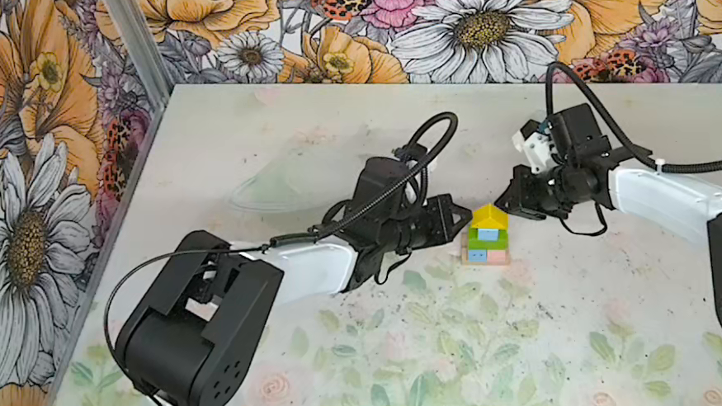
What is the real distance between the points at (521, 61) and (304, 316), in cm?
63.0
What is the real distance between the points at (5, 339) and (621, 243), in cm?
88.9
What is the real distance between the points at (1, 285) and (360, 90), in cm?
67.4
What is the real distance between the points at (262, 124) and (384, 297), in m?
0.426
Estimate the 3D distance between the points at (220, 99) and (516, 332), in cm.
71.7
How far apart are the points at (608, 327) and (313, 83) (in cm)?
71.9
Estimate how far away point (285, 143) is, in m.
1.141
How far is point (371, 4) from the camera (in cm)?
111.8
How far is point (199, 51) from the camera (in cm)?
119.3
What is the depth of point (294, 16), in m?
1.137
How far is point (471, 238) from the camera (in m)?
0.947
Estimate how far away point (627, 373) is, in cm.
88.9
